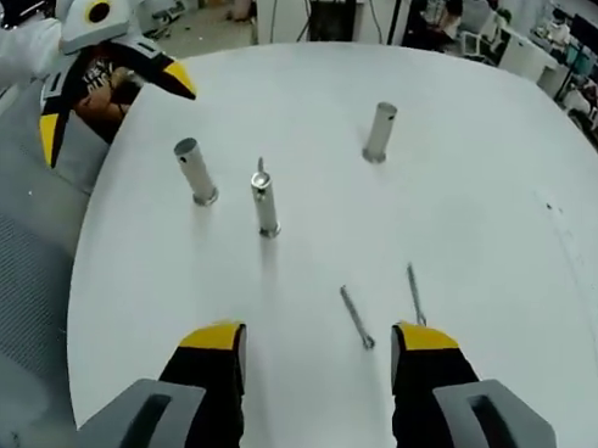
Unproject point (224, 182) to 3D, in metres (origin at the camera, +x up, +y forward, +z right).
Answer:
(0.041, 0.244, -0.072)

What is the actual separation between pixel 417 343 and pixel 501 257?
19.3 cm

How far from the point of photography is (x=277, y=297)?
185mm

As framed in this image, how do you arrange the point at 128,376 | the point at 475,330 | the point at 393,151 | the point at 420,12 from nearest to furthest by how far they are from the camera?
1. the point at 128,376
2. the point at 475,330
3. the point at 393,151
4. the point at 420,12

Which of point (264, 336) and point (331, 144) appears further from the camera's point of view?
point (331, 144)

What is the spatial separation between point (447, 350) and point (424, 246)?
14.4 centimetres

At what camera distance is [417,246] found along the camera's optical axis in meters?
0.21

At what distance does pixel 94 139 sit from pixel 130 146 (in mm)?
67

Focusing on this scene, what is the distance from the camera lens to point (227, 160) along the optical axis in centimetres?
26.0

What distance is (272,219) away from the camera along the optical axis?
0.646 ft

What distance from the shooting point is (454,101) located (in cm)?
34.9

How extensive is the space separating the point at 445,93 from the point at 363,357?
437 mm

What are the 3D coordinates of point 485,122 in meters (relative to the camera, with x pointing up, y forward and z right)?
(0.166, 0.324, 0.308)

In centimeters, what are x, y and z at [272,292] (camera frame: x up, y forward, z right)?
(-5.1, 18.8, -2.0)

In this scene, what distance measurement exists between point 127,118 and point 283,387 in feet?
1.35

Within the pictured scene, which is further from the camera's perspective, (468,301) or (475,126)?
(475,126)

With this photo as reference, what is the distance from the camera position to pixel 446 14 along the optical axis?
4.186ft

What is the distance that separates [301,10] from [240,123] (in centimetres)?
184.2

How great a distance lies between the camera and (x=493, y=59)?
2033 millimetres

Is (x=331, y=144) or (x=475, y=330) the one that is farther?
(x=331, y=144)

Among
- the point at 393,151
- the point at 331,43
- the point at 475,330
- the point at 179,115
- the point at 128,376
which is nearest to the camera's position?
the point at 128,376

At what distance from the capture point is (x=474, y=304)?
177 mm

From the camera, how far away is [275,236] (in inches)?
8.36
